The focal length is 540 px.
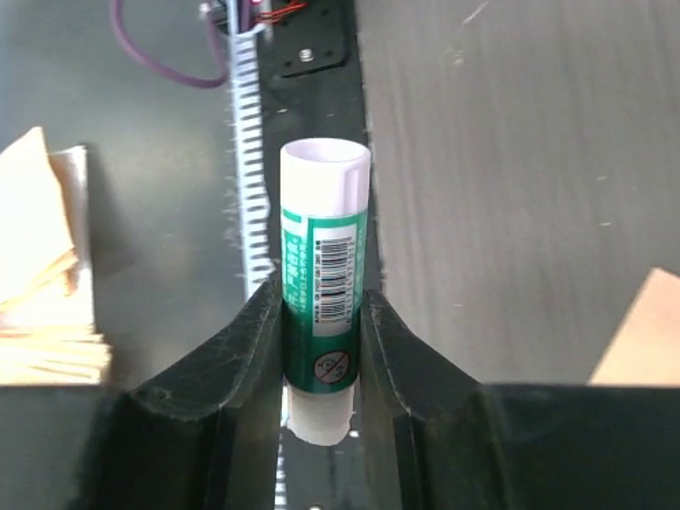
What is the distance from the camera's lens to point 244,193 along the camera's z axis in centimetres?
49.5

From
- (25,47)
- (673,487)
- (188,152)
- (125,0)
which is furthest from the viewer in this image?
(25,47)

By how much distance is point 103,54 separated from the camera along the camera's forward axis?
564 millimetres

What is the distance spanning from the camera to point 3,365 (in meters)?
0.544

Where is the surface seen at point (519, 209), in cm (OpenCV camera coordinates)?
(13.9, -3.5, 41.6)

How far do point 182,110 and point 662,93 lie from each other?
417 mm

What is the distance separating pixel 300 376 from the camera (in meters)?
0.131

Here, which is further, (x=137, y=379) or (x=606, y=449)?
(x=137, y=379)

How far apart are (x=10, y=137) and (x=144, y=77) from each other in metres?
0.193

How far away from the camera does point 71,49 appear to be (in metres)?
0.580

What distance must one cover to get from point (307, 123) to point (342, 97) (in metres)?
0.039

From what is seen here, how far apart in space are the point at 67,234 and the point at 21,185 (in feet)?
0.284

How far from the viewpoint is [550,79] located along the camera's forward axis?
1.357 feet

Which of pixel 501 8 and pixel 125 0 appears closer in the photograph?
pixel 501 8

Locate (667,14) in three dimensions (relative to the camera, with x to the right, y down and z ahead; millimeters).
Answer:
(242, -178, 389)

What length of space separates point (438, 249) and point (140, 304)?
0.972 feet

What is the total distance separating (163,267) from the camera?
1.708 ft

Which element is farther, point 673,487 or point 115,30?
point 115,30

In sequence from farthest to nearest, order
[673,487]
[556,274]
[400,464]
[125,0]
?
[125,0], [556,274], [400,464], [673,487]

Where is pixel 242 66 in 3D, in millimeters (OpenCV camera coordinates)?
(-93, -181, 504)

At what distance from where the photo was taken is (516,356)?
0.411 metres

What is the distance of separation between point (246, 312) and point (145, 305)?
1.444 feet

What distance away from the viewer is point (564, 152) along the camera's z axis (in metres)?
0.408
